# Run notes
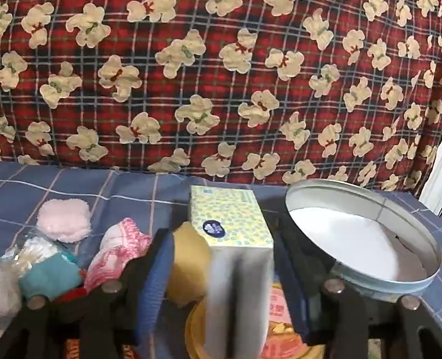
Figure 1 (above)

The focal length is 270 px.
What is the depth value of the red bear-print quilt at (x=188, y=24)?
14.0 inches.

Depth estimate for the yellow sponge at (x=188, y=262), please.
8.6 inches.

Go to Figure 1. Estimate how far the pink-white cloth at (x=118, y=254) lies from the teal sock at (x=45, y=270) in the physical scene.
3.2 inches.

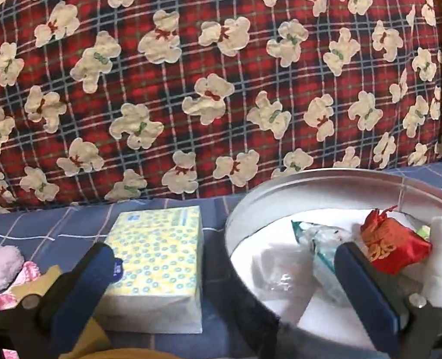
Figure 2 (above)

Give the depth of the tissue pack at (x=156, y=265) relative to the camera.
7.6 inches.

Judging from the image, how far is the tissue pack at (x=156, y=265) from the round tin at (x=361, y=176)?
10.9 inches.

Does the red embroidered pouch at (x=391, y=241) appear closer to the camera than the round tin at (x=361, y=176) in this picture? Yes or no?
Yes.

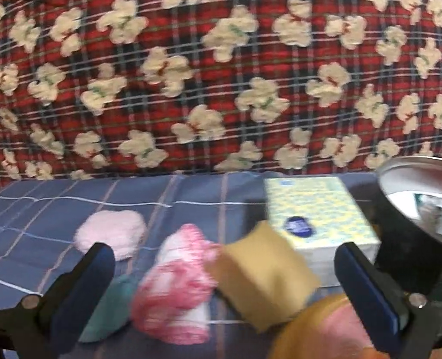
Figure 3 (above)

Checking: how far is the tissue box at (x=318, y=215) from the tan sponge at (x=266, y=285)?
3.9 inches.

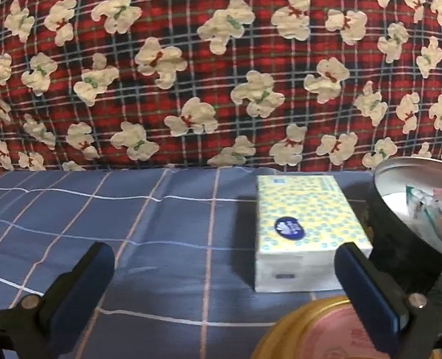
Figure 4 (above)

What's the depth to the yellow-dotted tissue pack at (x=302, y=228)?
8.0 inches.

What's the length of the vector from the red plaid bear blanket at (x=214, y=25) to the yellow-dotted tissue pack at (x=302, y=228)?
11.0 inches.

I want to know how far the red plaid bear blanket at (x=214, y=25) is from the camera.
12.3 inches.

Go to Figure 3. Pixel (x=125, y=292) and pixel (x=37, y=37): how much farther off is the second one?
4.5 inches.

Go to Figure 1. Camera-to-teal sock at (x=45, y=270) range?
7.9 inches.

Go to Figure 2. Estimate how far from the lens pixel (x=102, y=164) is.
14.7 inches.

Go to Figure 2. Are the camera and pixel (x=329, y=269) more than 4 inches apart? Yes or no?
Yes.

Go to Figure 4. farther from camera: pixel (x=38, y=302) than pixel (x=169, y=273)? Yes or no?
No.

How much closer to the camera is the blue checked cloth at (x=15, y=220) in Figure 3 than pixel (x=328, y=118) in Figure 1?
8.2 inches.

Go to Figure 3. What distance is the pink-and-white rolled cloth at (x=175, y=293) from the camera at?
6.0 inches.

